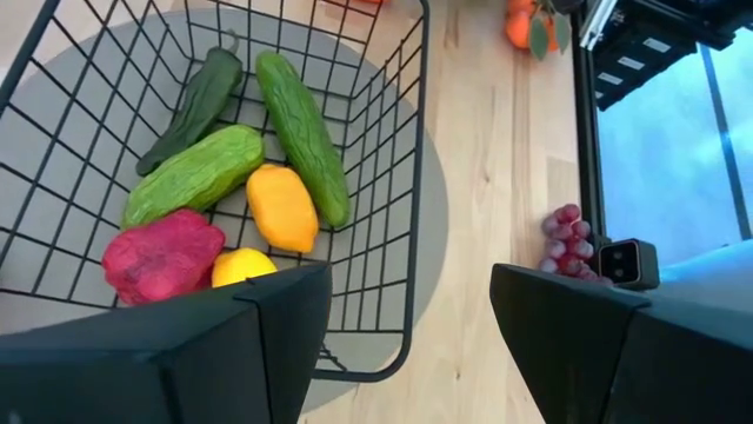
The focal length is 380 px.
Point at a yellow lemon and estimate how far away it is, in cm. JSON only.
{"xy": [241, 264], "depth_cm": 26.9}
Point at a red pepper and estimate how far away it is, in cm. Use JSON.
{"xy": [160, 254], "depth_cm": 24.5}
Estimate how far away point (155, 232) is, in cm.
25.0
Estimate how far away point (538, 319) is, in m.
0.089
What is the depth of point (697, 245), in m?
1.509
